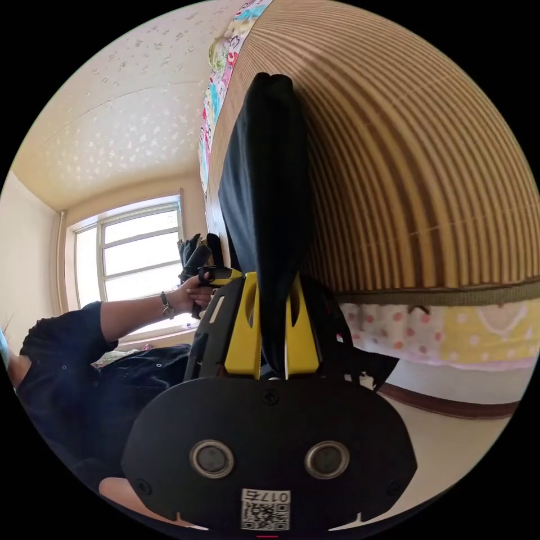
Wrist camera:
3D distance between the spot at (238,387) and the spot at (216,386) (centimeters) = 0.8
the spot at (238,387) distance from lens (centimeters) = 4.6
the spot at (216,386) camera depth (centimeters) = 4.6
